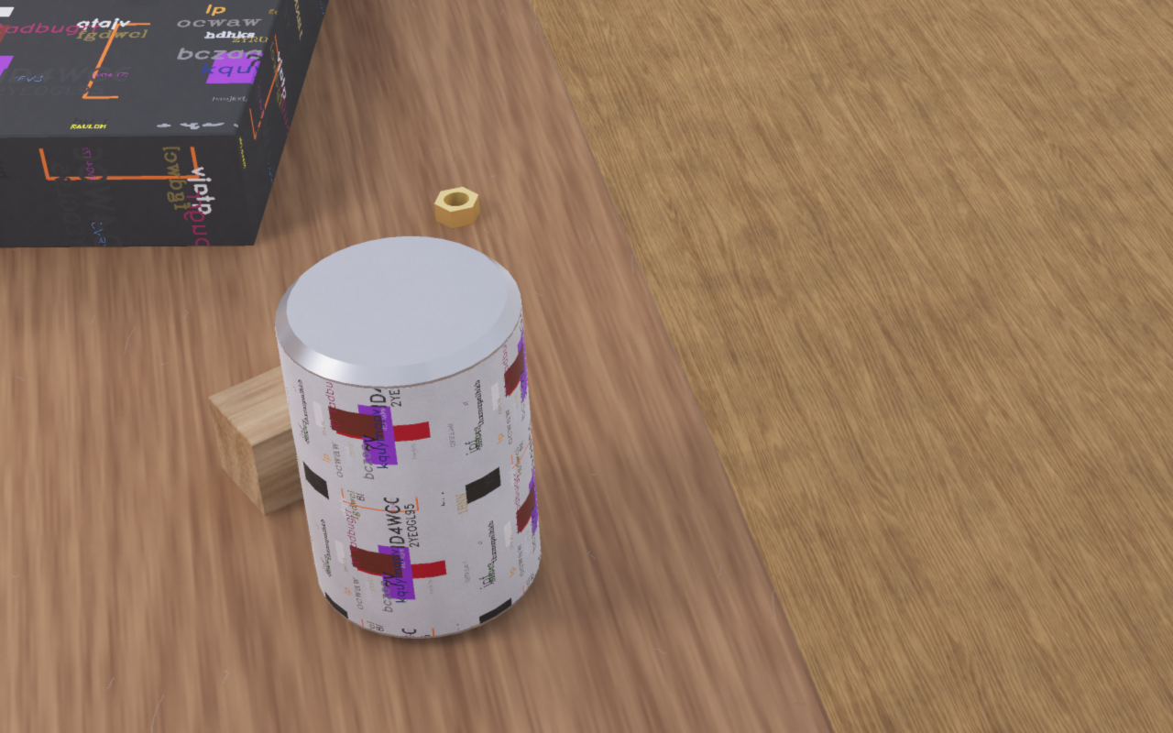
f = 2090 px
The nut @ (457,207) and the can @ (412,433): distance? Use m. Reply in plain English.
That's roughly 0.251 meters.
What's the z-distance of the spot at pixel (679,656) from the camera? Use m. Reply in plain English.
It's 0.656 meters away.
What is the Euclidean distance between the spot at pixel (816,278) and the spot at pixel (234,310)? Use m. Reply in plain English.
The distance is about 1.612 meters.
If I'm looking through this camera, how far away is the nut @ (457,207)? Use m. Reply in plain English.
Approximately 0.846 meters.
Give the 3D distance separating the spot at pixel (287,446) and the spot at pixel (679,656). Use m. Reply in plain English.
0.153 meters or so.
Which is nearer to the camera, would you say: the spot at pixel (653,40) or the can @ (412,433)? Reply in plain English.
The can @ (412,433).
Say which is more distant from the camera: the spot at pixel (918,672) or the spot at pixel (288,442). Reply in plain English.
The spot at pixel (918,672), I'd say.
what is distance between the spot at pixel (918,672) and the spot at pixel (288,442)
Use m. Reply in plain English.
I'd say 1.273 meters.
